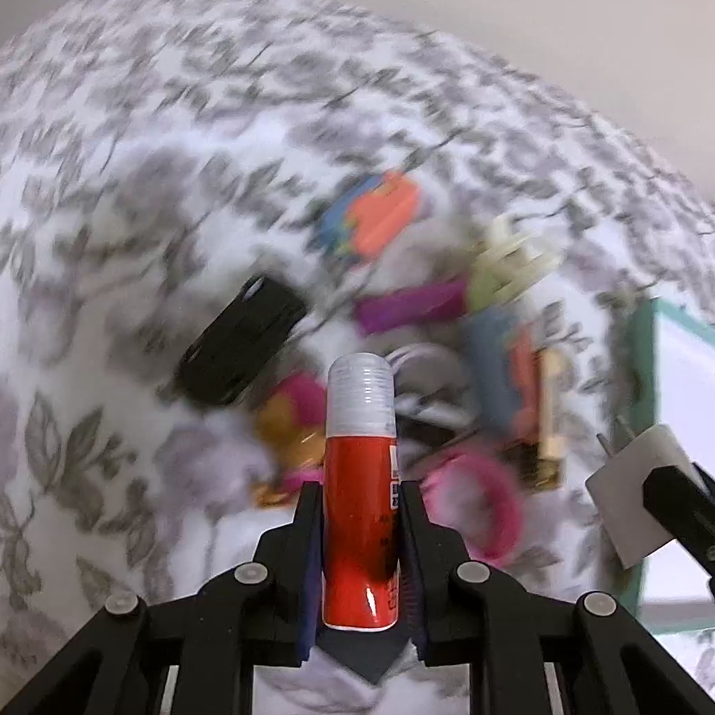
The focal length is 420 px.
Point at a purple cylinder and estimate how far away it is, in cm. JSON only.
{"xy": [427, 303], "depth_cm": 23.3}
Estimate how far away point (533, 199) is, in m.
0.290
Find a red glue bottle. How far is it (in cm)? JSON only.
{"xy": [362, 458], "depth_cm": 10.6}
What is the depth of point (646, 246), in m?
0.307
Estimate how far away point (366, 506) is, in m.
0.102
